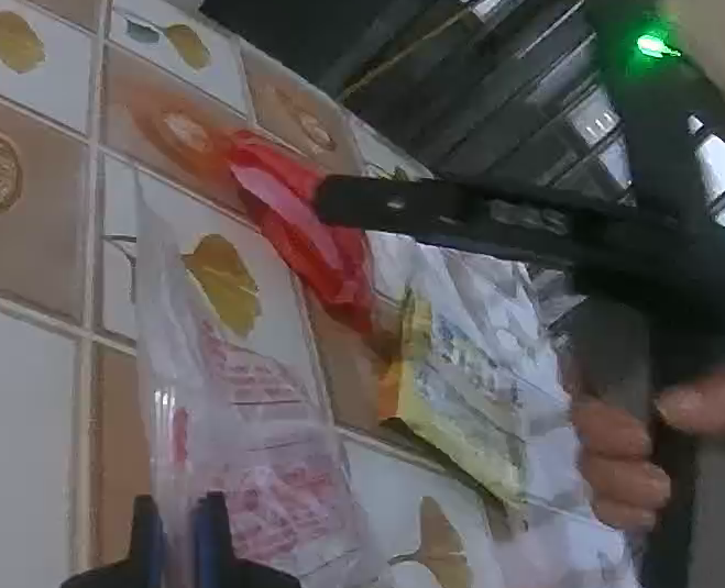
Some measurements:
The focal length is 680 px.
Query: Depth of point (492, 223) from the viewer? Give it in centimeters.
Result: Point (492, 223) sits about 21.1 centimeters away.
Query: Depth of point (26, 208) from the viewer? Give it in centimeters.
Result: Point (26, 208) sits about 19.1 centimeters away.
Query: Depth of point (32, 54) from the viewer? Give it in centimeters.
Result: Point (32, 54) sits about 25.0 centimeters away.
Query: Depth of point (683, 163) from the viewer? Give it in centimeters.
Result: Point (683, 163) sits about 21.6 centimeters away.
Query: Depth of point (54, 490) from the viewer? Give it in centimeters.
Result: Point (54, 490) sits about 14.1 centimeters away.
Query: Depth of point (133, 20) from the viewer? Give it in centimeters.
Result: Point (133, 20) sits about 34.5 centimeters away.
